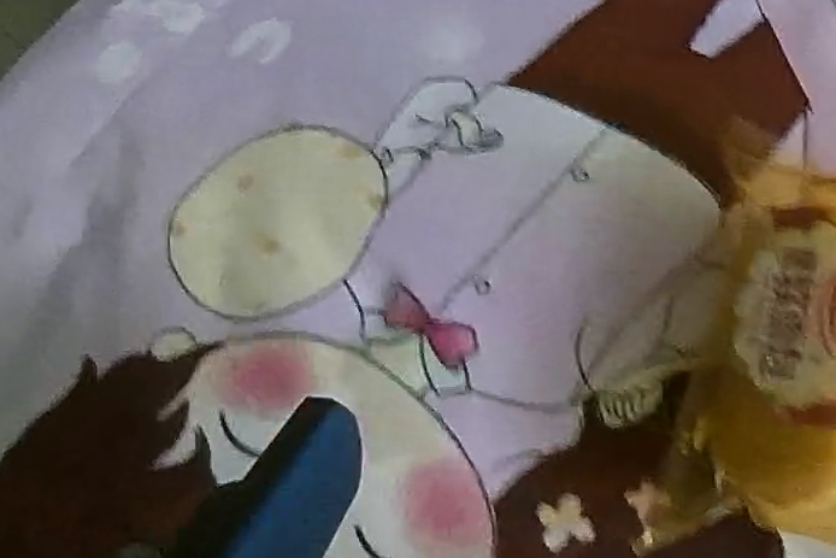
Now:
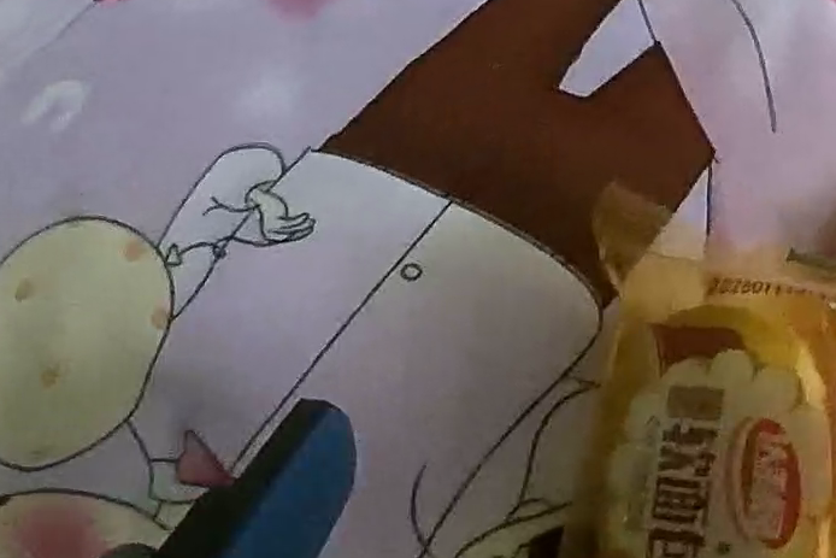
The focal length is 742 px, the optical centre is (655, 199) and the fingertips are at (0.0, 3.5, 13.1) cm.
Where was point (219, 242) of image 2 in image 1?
[425, 148]
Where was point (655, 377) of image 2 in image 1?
[770, 239]
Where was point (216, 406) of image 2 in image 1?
[420, 270]
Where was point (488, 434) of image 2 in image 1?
[635, 298]
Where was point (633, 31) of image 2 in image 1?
[745, 8]
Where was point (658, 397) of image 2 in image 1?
[771, 253]
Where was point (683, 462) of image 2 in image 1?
[787, 299]
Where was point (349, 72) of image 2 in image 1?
[522, 26]
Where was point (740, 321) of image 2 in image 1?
[834, 204]
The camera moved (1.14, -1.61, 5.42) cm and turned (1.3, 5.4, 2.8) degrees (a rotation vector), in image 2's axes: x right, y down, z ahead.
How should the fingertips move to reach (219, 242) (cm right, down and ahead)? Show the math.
Same point in image 1: (425, 148)
Lens distortion: too large to triangulate
Depth: about 14.7 cm
Right of the camera: about -9.9 cm
Down from the camera: about 1.0 cm
From the fingertips = (right, down, depth) - fingertips = (-9.9, 1.0, 14.7) - (0.0, 3.5, 13.1) = (-9.9, -2.5, 1.6) cm
Would closing now pinch that exact spot? no
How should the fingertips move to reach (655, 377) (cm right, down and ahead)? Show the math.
Same point in image 1: (770, 239)
Lens distortion: small
Without the rotation = (770, 239) rotated by (-1.3, -5.4, -2.8) degrees = (702, 251)
Disparity in y = 251 - 377 = -126 px
Pixels from centre = 251 - 199 = 52 px
Depth = (focal length * move down - pixels from centre * move ahead) / disparity = (742 * (-1.61) - 52 * 5.42) / (-126) = (-1194.62 - 281.84) / (-126) = -1476.46 / (-126) = 11.7 cm
Right of the camera = (x - centre x) * depth / focal length = (655 - 655) * 11.7 / 742 = 0.0 cm
Down from the camera = (y - centre y) * depth / focal length = (377 - 199) * 11.7 / 742 = 2.8 cm
From the fingertips = (right, down, depth) - fingertips = (0.0, 2.8, 11.7) - (0.0, 3.5, 13.1) = (0.0, -0.7, -1.4) cm
Would closing now pinch that exact spot? yes
